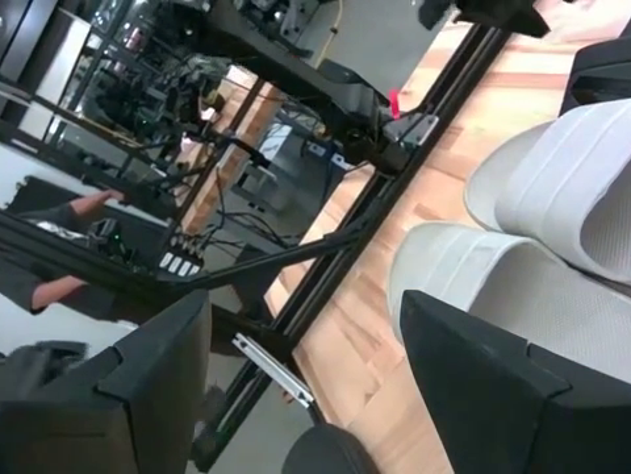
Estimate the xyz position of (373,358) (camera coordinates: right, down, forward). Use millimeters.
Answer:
(77, 163, 585)

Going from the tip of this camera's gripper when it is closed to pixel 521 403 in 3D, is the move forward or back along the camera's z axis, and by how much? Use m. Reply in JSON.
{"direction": "back", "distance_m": 0.043}

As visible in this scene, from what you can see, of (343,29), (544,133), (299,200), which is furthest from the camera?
(343,29)

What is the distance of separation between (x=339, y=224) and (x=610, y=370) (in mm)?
549

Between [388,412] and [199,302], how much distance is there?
280 mm

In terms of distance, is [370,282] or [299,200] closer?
[370,282]

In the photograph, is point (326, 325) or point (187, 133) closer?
point (326, 325)

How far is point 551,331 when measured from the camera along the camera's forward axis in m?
0.25

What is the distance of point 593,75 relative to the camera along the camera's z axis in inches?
17.57

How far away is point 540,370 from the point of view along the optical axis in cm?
6.9

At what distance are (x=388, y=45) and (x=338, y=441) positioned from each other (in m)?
3.16

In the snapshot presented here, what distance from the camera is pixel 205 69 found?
79.44 inches

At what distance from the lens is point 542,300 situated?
256 millimetres

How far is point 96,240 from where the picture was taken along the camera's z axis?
175.7 centimetres

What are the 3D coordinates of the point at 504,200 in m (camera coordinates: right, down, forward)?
(0.118, -0.023, 0.282)

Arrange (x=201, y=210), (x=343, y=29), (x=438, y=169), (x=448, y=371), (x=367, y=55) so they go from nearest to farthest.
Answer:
1. (x=448, y=371)
2. (x=438, y=169)
3. (x=201, y=210)
4. (x=367, y=55)
5. (x=343, y=29)

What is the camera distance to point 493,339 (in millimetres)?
80

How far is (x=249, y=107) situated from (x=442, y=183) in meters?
1.27

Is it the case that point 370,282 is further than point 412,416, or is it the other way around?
point 370,282

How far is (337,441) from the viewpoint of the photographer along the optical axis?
0.34 meters

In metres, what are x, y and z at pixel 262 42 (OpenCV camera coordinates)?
(-0.069, -0.249, 0.542)

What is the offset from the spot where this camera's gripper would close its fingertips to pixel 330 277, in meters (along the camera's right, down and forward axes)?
(0.023, 0.048, 0.605)

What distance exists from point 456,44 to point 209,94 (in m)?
1.60

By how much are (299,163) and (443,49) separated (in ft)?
6.91

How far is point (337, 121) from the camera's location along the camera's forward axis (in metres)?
0.61

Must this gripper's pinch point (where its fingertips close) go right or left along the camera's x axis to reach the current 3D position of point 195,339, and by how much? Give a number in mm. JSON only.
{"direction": "left", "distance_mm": 25}

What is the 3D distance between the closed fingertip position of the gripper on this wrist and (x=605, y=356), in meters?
0.19
